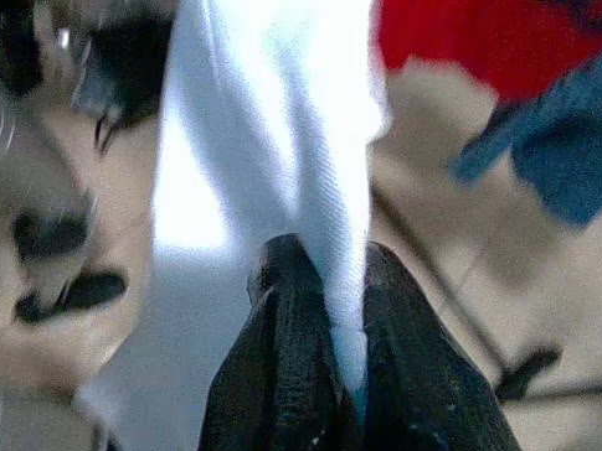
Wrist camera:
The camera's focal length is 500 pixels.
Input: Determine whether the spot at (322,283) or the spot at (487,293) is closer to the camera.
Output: the spot at (322,283)
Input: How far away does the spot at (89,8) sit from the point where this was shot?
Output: about 88.7 centimeters
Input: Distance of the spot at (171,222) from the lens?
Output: about 13.5 centimeters
